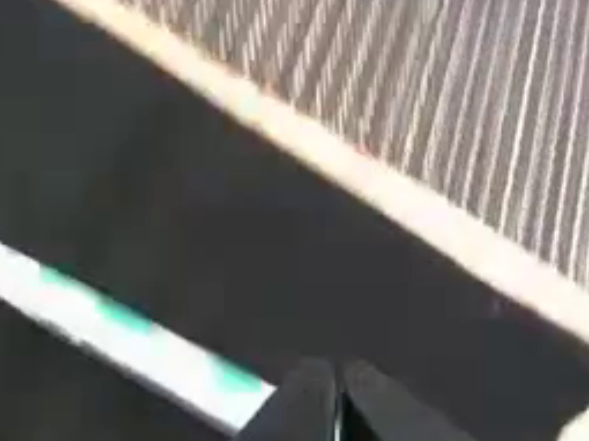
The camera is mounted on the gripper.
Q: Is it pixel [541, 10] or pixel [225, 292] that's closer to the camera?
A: Pixel [225, 292].
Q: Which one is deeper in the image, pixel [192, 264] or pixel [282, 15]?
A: Pixel [282, 15].
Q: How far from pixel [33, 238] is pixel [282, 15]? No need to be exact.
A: About 90mm.
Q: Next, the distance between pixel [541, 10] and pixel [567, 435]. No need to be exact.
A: About 138mm.
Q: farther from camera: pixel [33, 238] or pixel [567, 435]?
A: Pixel [567, 435].
